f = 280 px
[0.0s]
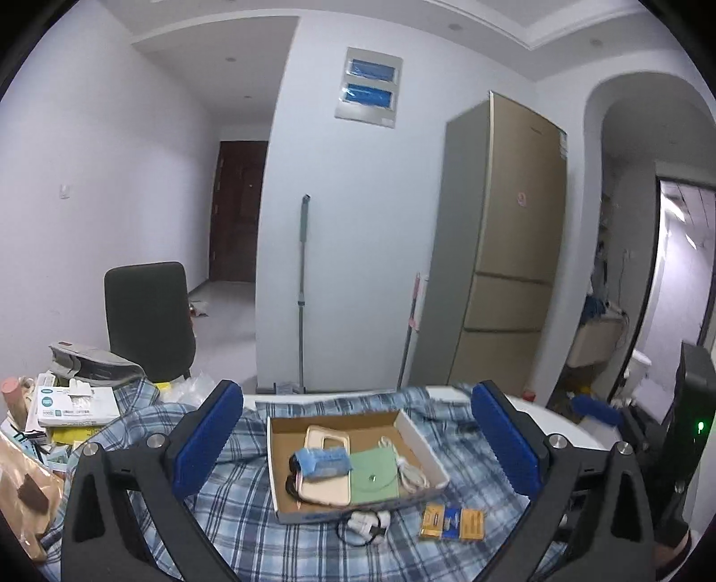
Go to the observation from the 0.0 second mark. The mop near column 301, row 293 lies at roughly 141 cm from the camera.
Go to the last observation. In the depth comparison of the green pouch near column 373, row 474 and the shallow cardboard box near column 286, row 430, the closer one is the green pouch.
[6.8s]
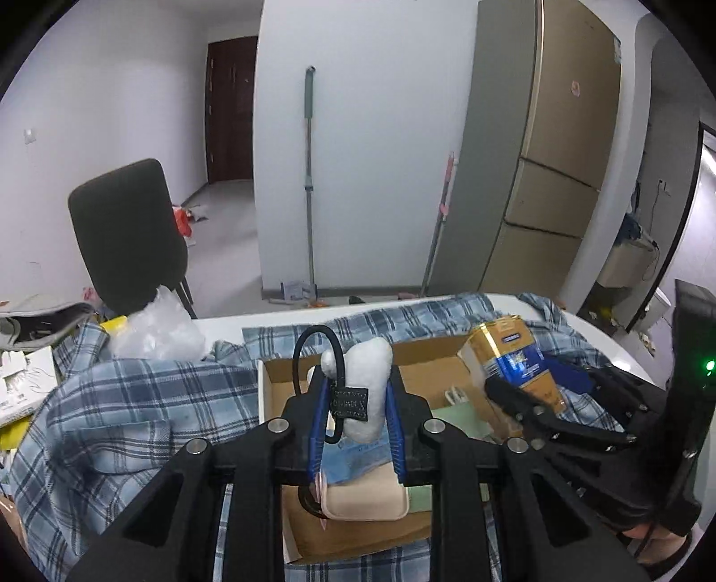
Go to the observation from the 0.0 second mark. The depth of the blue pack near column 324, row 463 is 33 cm.
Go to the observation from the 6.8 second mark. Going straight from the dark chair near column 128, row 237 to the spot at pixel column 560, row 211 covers 154 cm.
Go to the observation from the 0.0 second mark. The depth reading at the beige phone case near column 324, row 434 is 42 cm.
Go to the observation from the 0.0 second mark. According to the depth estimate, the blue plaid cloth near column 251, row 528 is 24 cm from the camera.
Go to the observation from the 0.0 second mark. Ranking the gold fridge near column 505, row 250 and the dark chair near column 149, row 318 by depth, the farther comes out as the gold fridge.
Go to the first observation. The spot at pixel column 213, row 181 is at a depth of 340 cm.
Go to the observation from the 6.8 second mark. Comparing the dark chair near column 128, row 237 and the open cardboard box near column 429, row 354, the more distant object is the dark chair.
